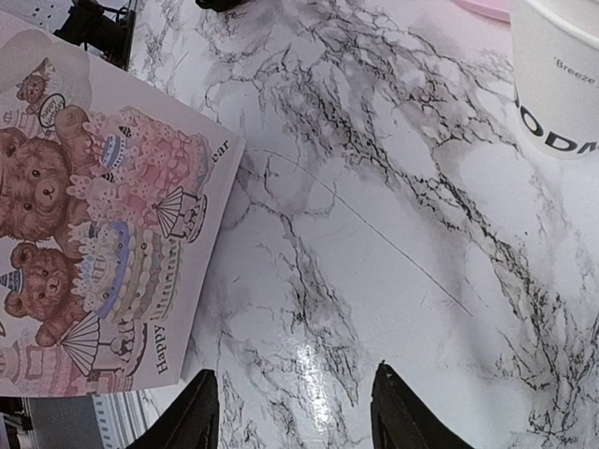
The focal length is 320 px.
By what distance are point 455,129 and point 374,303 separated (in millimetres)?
118

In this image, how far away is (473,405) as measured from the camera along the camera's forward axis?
0.139 metres

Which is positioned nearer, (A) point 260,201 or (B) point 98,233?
(B) point 98,233

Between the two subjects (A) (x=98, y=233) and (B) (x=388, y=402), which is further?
(A) (x=98, y=233)

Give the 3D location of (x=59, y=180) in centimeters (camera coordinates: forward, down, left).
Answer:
(14.4, -2.3, 12.7)

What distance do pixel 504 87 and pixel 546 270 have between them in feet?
0.385

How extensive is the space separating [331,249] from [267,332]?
0.237 feet

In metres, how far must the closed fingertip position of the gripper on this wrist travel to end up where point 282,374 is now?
0.117

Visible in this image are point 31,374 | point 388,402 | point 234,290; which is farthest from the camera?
point 234,290

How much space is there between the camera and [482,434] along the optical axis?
13.1cm

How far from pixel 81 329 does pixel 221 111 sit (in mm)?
220

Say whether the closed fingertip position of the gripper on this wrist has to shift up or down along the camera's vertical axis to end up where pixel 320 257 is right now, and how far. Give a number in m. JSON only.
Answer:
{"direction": "up", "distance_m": 0.029}

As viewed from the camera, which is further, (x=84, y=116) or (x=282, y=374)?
(x=282, y=374)

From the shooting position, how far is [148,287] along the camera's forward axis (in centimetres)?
20.1

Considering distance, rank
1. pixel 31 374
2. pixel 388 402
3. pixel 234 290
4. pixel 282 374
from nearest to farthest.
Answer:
pixel 388 402 → pixel 31 374 → pixel 282 374 → pixel 234 290

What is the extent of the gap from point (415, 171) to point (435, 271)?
62 mm

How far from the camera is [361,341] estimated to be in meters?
0.180

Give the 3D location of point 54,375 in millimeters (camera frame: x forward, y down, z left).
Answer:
(143, 92, 143)

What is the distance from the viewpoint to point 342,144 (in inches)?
8.50

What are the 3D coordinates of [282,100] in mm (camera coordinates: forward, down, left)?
(252, -100, 8)

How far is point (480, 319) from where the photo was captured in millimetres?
149

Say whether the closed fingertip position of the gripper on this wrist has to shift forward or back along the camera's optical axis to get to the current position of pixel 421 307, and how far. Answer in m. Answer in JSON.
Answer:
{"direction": "forward", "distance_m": 0.074}

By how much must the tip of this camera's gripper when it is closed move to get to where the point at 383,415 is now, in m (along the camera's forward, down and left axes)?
(-0.012, 0.005, -0.026)

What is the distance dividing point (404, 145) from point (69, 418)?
54.5 cm

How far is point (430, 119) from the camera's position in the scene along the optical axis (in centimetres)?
18.8

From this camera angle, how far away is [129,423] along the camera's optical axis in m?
0.265

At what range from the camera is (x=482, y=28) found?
0.178 metres
